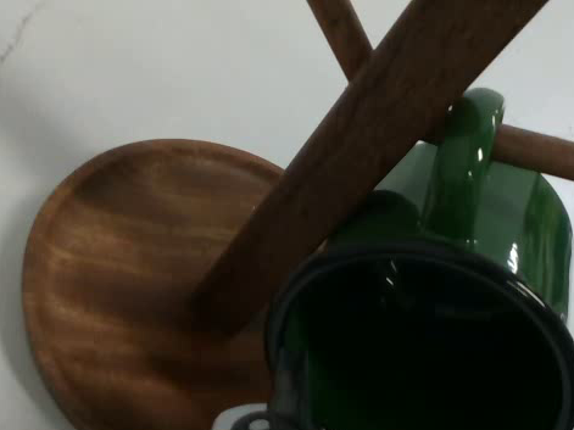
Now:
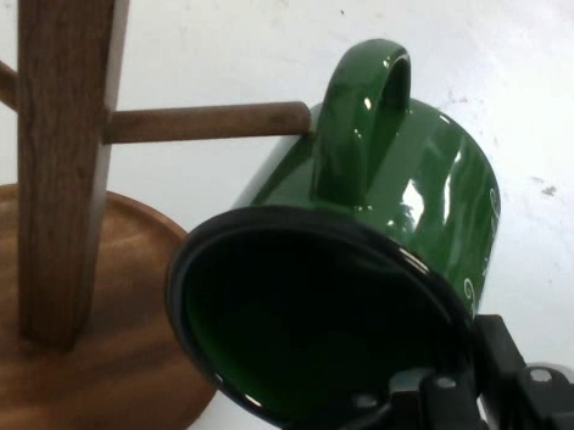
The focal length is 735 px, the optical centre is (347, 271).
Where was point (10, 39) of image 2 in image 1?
out of view
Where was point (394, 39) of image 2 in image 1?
[525, 60]
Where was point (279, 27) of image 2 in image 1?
hidden
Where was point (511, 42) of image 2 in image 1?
out of view
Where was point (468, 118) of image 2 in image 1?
out of view
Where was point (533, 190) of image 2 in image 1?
out of view
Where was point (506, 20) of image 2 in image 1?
out of view
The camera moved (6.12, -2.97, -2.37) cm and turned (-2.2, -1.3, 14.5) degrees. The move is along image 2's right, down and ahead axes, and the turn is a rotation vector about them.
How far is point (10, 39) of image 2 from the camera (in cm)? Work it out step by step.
Match in image 1: out of view, so can't triangulate
Depth by eye ≈ 41.3 cm
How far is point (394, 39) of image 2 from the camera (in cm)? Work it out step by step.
Match in image 1: (525, 60)
Lens distortion: small
Corrected for the turn = (525, 60) rotated by (2.2, 1.3, -14.5) degrees = (482, -13)
Disparity in x = 482 - 394 = 88 px
Pixels from centre = 482 - 347 = 135 px
Depth = (focal length × move right - pixels from centre × move ahead) / disparity = (735 × 6.12 - 135 × (-2.37)) / 88 = (4498.2 - (-319.95)) / 88 = 4818.15 / 88 = 54.8 cm
